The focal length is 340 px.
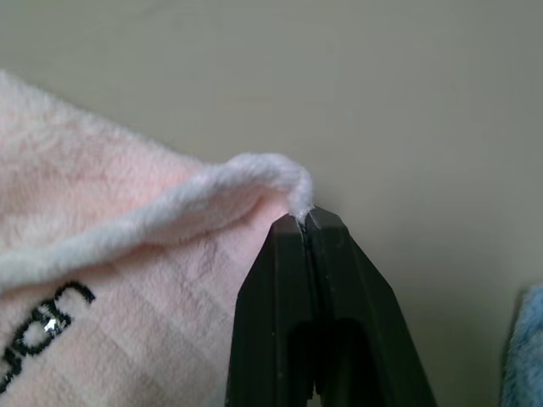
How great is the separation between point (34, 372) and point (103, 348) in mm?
17

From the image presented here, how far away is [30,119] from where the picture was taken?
0.316ft

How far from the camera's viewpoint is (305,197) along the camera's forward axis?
3.62 inches

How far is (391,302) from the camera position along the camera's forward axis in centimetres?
6.3

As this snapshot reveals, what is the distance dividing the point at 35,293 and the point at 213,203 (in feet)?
0.163

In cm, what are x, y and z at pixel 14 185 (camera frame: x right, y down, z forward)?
(-6.9, -0.5, 8.9)

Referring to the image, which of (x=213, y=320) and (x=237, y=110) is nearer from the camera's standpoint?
(x=213, y=320)

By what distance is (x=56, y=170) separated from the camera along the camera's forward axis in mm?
95

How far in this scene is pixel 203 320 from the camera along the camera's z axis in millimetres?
91

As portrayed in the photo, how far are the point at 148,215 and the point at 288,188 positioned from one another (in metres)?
0.038

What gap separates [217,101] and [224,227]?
0.055m

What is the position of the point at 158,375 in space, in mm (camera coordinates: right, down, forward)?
(-29, 44, 84)

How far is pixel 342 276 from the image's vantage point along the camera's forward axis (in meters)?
0.065

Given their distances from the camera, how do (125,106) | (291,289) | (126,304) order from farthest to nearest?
(125,106) → (126,304) → (291,289)

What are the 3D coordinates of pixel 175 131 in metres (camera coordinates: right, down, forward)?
(-0.032, -0.024, 0.112)

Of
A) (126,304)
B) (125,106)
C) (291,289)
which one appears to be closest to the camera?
(291,289)

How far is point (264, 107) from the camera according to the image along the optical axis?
13.2cm

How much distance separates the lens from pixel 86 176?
98mm

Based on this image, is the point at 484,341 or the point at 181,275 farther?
the point at 484,341

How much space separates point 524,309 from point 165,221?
13.7cm

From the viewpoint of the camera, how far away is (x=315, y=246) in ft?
0.246

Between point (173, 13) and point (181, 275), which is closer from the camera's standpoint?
point (181, 275)

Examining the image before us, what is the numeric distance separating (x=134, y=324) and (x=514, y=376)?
13.3 cm
